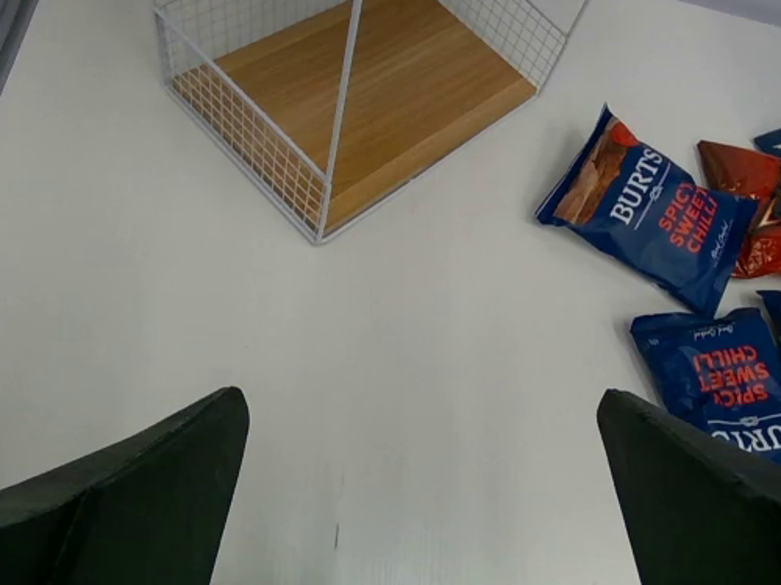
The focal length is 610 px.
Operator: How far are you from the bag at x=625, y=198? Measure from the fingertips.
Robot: Approx. 44.7 centimeters
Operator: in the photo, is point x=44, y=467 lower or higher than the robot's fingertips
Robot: Lower
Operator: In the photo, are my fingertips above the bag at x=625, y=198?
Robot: No
